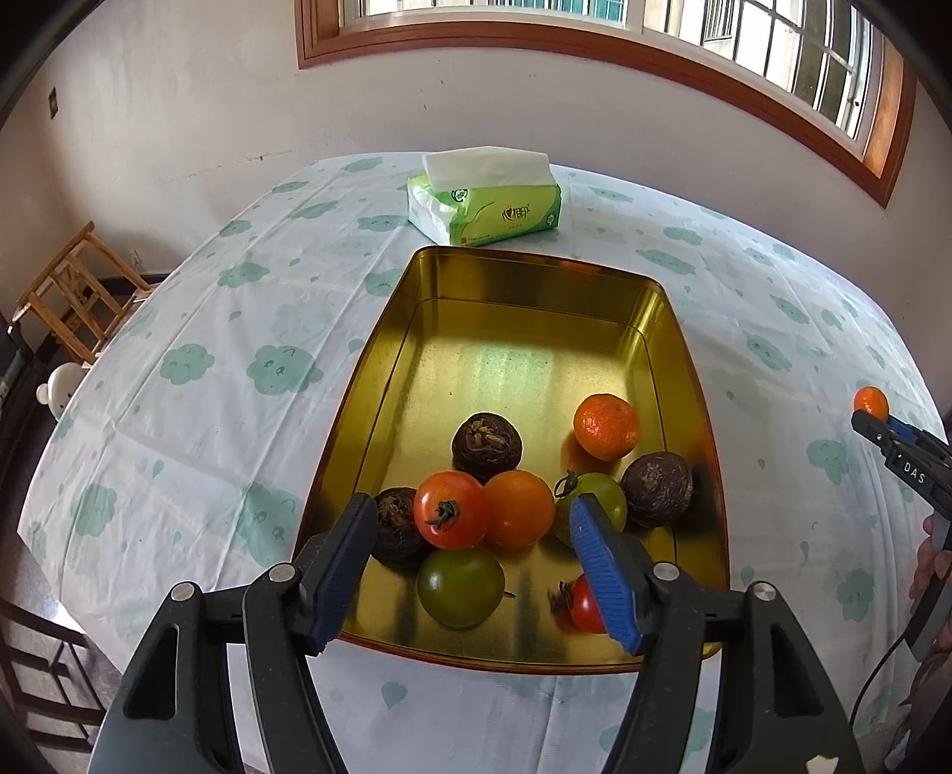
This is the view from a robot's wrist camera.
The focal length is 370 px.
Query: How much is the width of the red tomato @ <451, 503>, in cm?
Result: 2.9 centimetres
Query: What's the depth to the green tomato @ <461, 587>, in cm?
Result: 13.2 centimetres
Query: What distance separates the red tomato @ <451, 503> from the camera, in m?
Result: 0.128 metres
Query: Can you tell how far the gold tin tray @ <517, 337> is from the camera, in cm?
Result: 25.3 centimetres
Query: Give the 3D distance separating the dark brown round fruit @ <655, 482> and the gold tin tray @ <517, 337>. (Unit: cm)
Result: 13.7 centimetres
